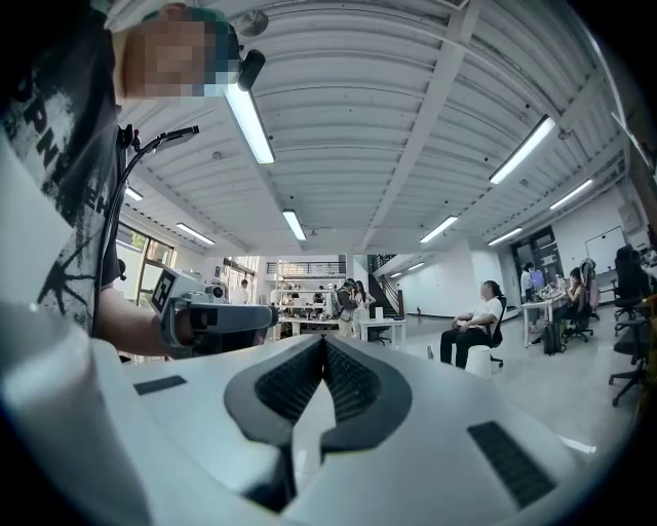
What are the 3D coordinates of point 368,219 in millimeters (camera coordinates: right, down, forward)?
(942, -927, 3399)

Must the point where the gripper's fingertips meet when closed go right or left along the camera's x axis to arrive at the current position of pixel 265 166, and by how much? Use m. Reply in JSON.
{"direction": "left", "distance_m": 0.873}

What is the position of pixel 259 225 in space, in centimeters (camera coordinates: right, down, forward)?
(-168.4, -86.0, 363.3)

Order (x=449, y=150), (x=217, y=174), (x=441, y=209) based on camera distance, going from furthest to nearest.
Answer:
(x=441, y=209)
(x=217, y=174)
(x=449, y=150)

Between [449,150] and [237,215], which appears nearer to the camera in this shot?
[449,150]

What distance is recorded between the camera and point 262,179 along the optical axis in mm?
1914

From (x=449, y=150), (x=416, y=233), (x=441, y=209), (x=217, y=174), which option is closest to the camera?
(x=449, y=150)

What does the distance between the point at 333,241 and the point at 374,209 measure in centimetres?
191.2

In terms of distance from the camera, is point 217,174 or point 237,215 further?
point 237,215

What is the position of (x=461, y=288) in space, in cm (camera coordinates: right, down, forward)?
(446.7, 93.7, 412.9)

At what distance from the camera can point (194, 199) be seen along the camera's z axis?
2414mm

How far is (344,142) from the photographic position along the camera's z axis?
161.3 centimetres

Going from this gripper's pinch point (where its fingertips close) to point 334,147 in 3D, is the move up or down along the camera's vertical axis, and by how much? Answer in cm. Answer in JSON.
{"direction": "up", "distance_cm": 146.7}

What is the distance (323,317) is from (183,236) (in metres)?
5.215

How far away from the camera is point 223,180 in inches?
81.70

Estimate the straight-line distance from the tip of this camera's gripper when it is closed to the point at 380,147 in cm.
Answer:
224.6

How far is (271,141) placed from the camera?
1.552 m

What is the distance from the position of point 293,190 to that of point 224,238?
9.162 feet

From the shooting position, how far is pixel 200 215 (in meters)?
2.888

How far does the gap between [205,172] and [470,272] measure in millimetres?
6880

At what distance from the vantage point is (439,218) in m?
3.143

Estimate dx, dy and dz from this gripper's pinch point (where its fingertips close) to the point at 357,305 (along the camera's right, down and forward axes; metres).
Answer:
(0.575, 0.784, 2.627)

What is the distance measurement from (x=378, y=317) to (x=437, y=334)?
2704mm

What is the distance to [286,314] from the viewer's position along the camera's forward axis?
4.492 meters

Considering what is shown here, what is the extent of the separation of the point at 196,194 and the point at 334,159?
258.9 centimetres

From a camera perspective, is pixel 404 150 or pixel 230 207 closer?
pixel 404 150

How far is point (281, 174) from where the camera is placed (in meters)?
2.100
